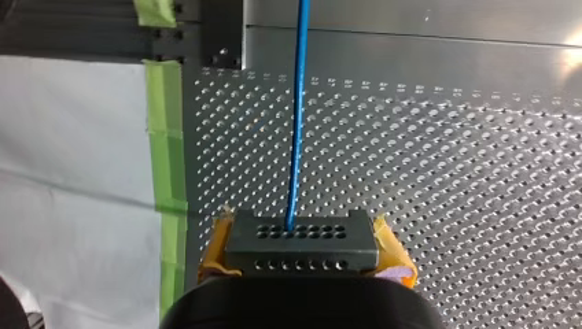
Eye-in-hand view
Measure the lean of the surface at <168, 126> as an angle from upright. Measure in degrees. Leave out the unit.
90

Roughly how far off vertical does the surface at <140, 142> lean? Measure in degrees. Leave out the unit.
90

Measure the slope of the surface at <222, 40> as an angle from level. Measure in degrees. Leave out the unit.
2

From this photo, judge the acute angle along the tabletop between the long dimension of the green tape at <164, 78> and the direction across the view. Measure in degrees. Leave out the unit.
87

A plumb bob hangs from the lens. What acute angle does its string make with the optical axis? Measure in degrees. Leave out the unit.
23

